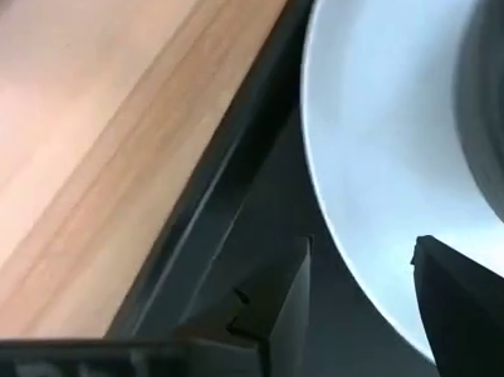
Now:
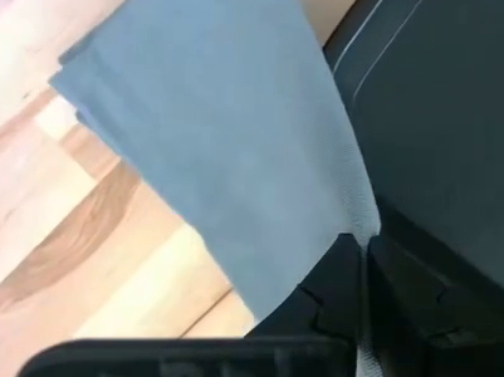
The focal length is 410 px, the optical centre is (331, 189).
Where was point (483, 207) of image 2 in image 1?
out of view
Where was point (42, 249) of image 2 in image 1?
out of view
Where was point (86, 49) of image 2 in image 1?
out of view
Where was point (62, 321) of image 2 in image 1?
out of view
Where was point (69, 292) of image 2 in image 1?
out of view
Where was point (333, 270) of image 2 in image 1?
on the gripper
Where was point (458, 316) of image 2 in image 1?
on the gripper
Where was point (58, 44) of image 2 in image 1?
out of view
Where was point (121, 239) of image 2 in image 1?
out of view
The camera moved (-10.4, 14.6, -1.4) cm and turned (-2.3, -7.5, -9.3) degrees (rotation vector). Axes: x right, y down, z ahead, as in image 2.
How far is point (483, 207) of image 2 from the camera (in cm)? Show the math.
Match in image 1: out of view, so can't triangulate
Depth by eye ~ 20.2 cm
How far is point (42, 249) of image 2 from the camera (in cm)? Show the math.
Match in image 1: out of view, so can't triangulate
Depth by eye ~ 19.7 cm
